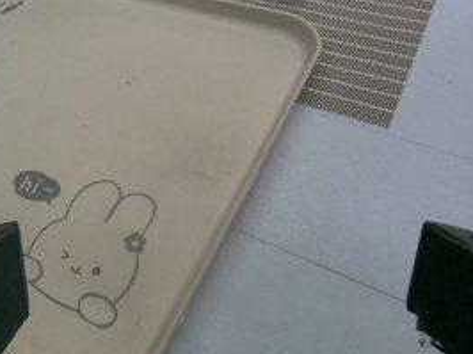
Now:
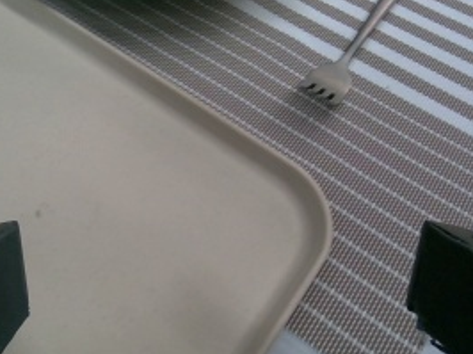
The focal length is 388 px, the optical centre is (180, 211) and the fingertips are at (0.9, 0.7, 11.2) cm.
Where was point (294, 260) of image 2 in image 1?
[298, 70]
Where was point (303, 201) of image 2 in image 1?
[299, 36]
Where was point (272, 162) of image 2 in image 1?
[270, 17]
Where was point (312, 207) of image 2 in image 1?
[303, 36]
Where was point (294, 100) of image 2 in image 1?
out of view
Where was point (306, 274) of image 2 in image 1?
[304, 73]
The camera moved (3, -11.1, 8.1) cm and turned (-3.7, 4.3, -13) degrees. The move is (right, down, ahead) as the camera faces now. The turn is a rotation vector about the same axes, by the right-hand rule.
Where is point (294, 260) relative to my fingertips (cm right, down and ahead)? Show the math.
In image 1: (298, 70)
Lens distortion: small
Without the rotation = (298, 70) rotated by (3.7, -4.3, 13) degrees = (301, 72)
Disparity in y = 72 - 260 = -188 px
Pixels from centre = 72 - 211 = -139 px
Depth = (focal length · move down - pixels from centre · move ahead) / disparity = (388 · (-11.1) - (-139) · 8.1) / (-188) = (-4306.8 - (-1125.9)) / (-188) = -3180.9 / (-188) = 16.9 cm
Right of the camera = (x - centre x) · depth / focal length = (294 - 180) · 16.9 / 388 = 5.0 cm
Down from the camera = (y - centre y) · depth / focal length = (260 - 211) · 16.9 / 388 = 2.1 cm
Offset = (right, down, depth) - fingertips = (5.0, 2.1, 16.9) - (0.9, 0.7, 11.2) = (4.1, 1.4, 5.7) cm
Between the fingers? no
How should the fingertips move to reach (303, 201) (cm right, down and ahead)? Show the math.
In image 1: (299, 36)
Lens distortion: small
Without the rotation = (299, 36) rotated by (3.7, -4.3, 13) degrees = (310, 38)
Disparity in y = 38 - 201 = -163 px
Pixels from centre = 38 - 211 = -173 px
Depth = (focal length · move down - pixels from centre · move ahead) / disparity = (388 · (-11.1) - (-173) · 8.1) / (-163) = (-4306.8 - (-1401.3)) / (-163) = -2905.5 / (-163) = 17.8 cm
Right of the camera = (x - centre x) · depth / focal length = (303 - 180) · 17.8 / 388 = 5.6 cm
Down from the camera = (y - centre y) · depth / focal length = (201 - 211) · 17.8 / 388 = -0.5 cm
Offset = (right, down, depth) - fingertips = (5.6, -0.5, 17.8) - (0.9, 0.7, 11.2) = (4.7, -1.2, 6.6) cm
Between the fingers? no
